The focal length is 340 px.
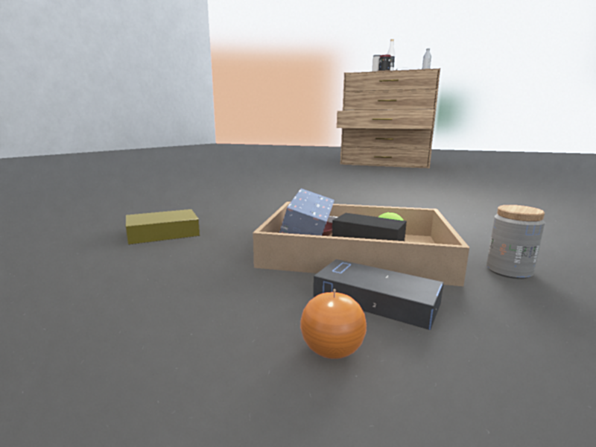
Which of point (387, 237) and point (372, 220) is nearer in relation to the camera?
point (387, 237)

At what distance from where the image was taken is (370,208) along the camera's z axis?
906 millimetres

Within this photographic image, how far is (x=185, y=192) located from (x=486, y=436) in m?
1.379

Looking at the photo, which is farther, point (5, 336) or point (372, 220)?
point (372, 220)

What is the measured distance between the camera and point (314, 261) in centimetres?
66.3

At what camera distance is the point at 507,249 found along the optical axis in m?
0.641

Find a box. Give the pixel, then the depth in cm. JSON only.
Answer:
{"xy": [383, 291], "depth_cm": 51.1}

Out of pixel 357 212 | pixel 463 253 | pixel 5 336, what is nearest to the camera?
pixel 5 336

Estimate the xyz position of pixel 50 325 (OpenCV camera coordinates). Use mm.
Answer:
(-357, 146, 488)

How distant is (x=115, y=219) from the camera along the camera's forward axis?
1.043 meters

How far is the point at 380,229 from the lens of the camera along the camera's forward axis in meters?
0.681

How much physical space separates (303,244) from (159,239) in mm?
405

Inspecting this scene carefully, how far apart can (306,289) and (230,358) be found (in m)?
0.213

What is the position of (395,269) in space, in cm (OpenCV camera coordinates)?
(18.2, 8.6, 63.5)

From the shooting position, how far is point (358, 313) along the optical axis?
40.7cm

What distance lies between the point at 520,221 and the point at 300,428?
54.2 centimetres

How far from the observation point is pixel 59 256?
743 mm

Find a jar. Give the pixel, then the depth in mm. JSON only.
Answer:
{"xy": [515, 241], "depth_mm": 630}

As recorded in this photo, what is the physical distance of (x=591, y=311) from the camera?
1.765 feet
